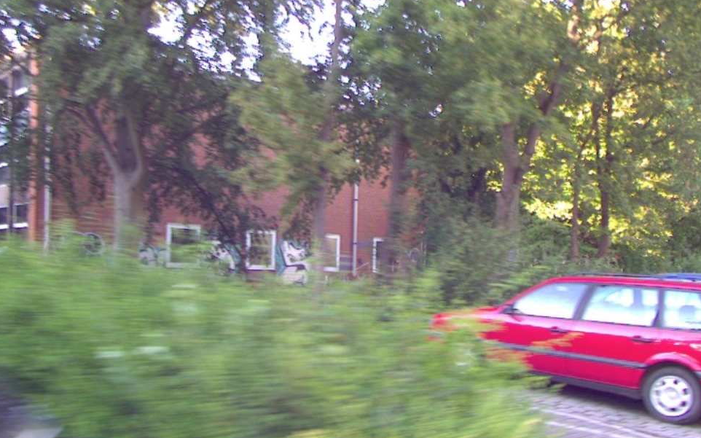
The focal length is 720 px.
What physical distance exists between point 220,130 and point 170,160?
9.50ft

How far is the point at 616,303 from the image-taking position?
8639 mm

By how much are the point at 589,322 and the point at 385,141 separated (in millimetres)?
5438

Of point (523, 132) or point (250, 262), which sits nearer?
point (523, 132)

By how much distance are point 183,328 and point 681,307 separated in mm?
5665

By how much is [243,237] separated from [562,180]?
13.1 metres

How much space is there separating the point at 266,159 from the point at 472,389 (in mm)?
4495

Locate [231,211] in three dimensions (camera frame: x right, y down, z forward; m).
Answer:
(-3.93, -0.23, 23.60)

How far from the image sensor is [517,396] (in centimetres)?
812

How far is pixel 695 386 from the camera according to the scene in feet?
24.5

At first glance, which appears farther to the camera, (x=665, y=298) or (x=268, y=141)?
(x=268, y=141)

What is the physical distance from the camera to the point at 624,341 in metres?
7.99

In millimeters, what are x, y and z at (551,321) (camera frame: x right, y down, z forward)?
(2324, 1166, 8608)

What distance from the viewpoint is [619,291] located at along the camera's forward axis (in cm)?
830

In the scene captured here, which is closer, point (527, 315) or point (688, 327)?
point (688, 327)

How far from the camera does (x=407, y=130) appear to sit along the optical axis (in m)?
12.3

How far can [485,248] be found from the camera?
1339 centimetres

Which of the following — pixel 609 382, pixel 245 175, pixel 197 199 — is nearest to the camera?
pixel 609 382

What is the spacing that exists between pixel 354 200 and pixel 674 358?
26148mm

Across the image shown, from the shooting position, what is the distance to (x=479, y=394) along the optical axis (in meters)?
8.09

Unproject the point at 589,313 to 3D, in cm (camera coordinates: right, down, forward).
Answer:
(268, 104, 836)

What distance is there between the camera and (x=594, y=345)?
8.21m

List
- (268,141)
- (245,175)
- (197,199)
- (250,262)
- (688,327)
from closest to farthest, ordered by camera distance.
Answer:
1. (688,327)
2. (268,141)
3. (245,175)
4. (197,199)
5. (250,262)
